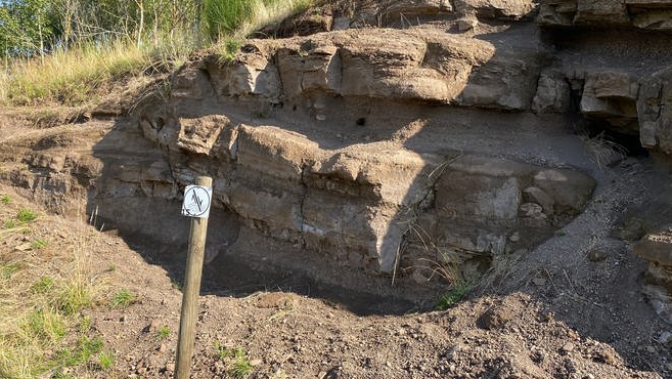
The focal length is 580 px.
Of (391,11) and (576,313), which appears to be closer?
(576,313)

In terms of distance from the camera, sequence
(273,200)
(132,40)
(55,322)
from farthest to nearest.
(132,40)
(273,200)
(55,322)

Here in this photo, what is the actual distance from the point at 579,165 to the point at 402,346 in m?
2.22

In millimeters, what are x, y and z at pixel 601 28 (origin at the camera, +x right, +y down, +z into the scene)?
(2337, -1417, 5129)

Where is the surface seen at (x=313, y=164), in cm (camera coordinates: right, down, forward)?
(-20, -22, 515)

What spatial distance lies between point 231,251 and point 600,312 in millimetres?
3305

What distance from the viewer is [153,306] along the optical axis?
4.69 meters

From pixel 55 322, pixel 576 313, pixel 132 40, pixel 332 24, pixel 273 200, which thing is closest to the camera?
pixel 576 313

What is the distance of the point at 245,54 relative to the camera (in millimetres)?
5960

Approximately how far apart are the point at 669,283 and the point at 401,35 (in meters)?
3.06

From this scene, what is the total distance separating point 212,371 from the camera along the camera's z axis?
12.7ft

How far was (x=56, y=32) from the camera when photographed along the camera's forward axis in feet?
40.4

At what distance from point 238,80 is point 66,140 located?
231 centimetres

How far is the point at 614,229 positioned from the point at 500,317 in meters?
1.15

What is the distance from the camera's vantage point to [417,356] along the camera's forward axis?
12.2 feet

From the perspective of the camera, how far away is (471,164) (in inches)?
189

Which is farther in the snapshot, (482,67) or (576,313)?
(482,67)

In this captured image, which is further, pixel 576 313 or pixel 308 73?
pixel 308 73

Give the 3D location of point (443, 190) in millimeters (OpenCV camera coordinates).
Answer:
(887, 4, 4823)

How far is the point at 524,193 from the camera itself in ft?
15.1

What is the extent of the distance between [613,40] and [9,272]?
571 centimetres

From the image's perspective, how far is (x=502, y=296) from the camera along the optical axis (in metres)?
4.02

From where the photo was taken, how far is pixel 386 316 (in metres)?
4.50
